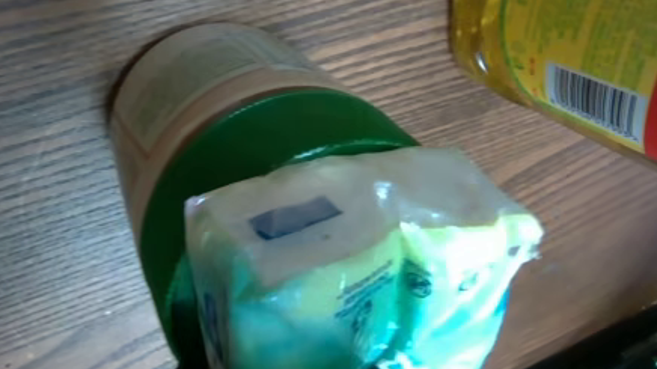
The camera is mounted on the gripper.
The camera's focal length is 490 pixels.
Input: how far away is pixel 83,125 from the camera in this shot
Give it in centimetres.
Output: Maybe 14.1cm.
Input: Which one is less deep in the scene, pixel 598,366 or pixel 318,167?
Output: Going with pixel 318,167.
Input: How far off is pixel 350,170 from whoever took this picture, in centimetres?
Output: About 9.0cm.
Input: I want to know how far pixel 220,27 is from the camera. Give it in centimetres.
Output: Roughly 14.2cm from the viewpoint.
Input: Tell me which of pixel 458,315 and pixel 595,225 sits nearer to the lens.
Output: Pixel 458,315 sits closer.
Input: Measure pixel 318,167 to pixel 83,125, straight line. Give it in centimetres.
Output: ~8.8cm
